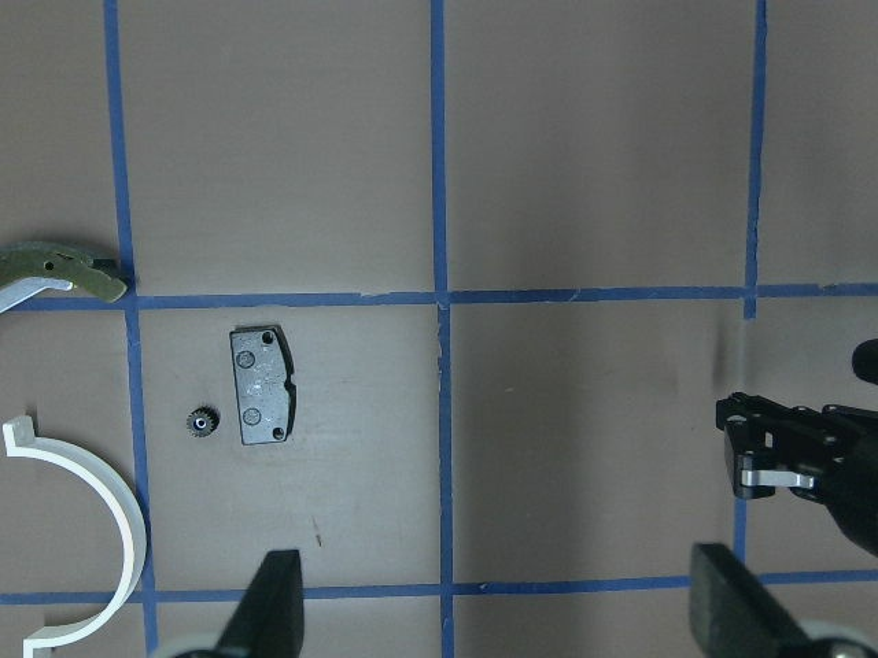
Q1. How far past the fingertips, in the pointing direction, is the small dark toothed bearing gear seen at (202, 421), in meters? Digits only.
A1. 0.33

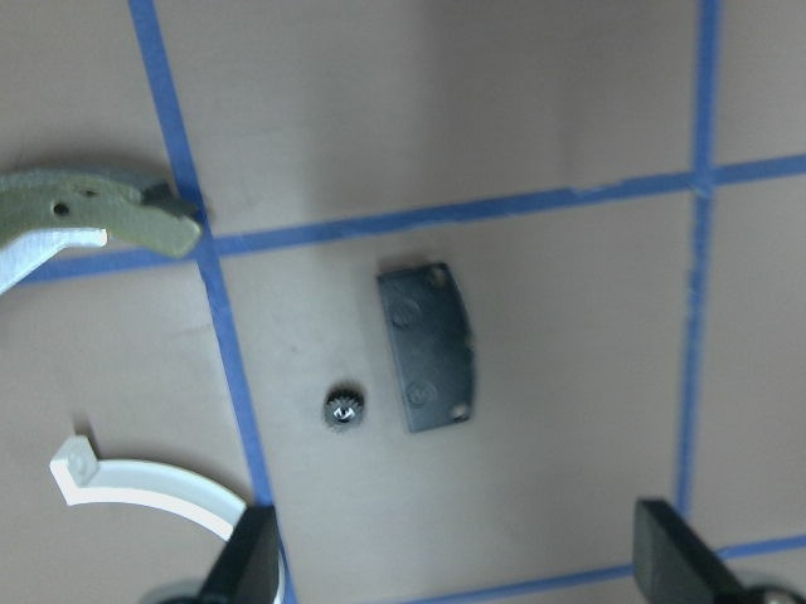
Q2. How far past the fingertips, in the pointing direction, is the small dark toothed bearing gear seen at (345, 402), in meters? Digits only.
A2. 0.14

